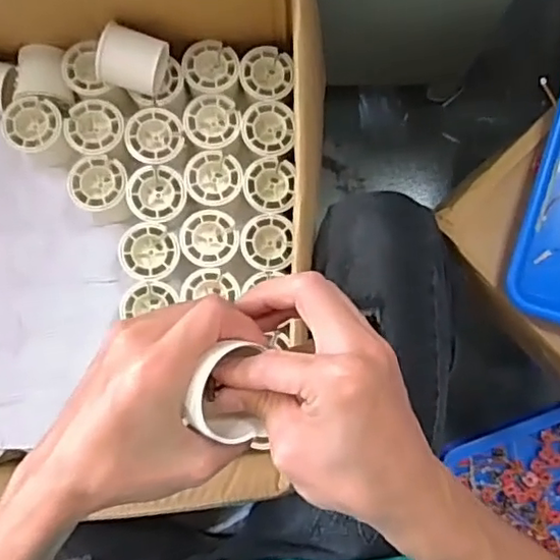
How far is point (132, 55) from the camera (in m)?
0.55
